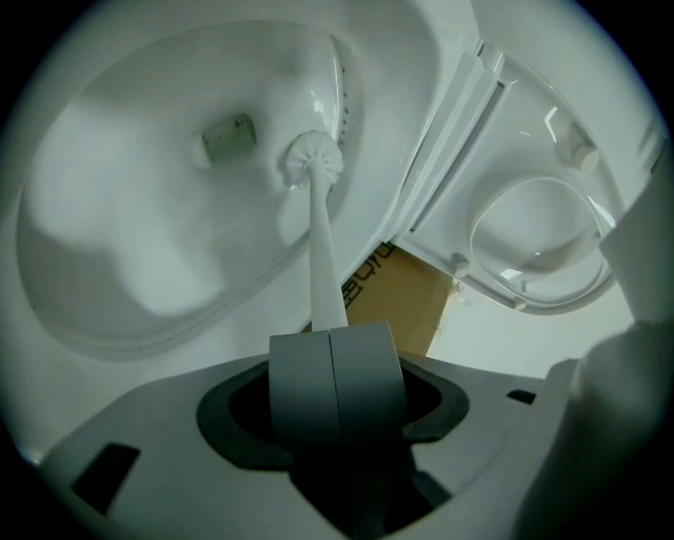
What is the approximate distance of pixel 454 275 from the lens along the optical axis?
327mm

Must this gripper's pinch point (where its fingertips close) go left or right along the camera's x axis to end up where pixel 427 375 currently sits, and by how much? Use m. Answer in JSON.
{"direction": "right", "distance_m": 0.035}

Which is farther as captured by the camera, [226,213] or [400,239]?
[400,239]

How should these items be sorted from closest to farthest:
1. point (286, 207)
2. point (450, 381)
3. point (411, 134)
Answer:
point (450, 381) < point (411, 134) < point (286, 207)

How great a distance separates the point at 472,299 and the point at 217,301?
0.861m

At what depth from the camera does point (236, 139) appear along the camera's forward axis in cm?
22.9

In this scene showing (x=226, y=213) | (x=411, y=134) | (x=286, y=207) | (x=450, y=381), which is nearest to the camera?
(x=450, y=381)

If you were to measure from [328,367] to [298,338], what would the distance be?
23 mm

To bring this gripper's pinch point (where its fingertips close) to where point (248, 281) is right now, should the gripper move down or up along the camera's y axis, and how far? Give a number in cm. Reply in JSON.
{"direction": "up", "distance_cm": 4.0}

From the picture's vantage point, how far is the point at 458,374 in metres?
0.057

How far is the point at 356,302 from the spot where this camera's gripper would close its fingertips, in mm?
219

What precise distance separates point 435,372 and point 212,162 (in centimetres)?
38.4

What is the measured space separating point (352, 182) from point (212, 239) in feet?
0.792

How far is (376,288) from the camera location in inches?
13.72

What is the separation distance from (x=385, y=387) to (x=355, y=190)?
10.32 inches

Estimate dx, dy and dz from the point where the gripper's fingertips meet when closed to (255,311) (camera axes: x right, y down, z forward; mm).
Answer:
(-120, 0, 93)

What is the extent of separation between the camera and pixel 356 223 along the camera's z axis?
26.5 centimetres

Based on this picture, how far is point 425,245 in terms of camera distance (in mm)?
346

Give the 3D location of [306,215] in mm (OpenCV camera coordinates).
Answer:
(-56, -110, 291)

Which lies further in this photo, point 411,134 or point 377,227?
point 377,227

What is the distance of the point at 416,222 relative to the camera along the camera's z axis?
317 millimetres

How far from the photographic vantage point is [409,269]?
1.283 ft

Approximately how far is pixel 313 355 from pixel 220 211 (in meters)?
0.267

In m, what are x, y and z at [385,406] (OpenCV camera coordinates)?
(0.022, 0.060, 0.058)

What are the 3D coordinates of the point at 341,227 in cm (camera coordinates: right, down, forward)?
(0.9, -8.1, 27.4)

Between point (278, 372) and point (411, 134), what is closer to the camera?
point (278, 372)

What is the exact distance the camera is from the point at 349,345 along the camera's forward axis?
3.14 inches
